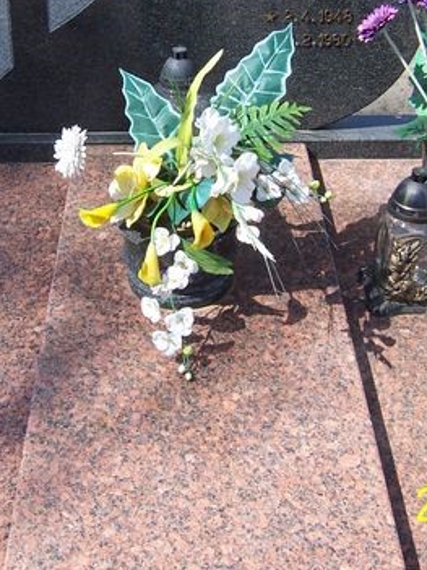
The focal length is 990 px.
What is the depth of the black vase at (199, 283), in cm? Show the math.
Edge pixels: (122, 253), (235, 253)
True size ≈ 21.8 cm
Size in pixels = 235 - 122 = 113 px
Distance = focal length * true size / size in pixels = 990 * 21.8 / 113 = 191.0 cm
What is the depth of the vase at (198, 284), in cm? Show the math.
Edge pixels: (122, 254), (235, 254)
True size ≈ 21.9 cm
Size in pixels = 235 - 122 = 113 px
Distance = focal length * true size / size in pixels = 990 * 21.9 / 113 = 191.9 cm
